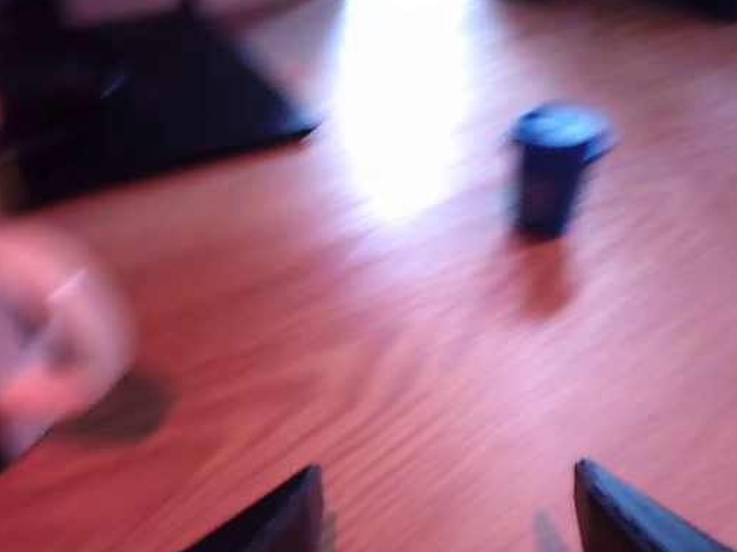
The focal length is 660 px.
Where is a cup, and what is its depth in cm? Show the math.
Position in the image: (562, 139)
Endpoints: (564, 105), (564, 233)
Apparent size = 233 - 105 = 128 px
Actual size ~ 4.7 cm
Distance from the camera = focal length * actual size / apparent size = 660 * 4.7 / 128 = 24.2 cm
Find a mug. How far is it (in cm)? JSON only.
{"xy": [12, 331], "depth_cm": 15.9}
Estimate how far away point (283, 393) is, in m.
0.198
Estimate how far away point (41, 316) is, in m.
0.167
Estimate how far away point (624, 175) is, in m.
0.295
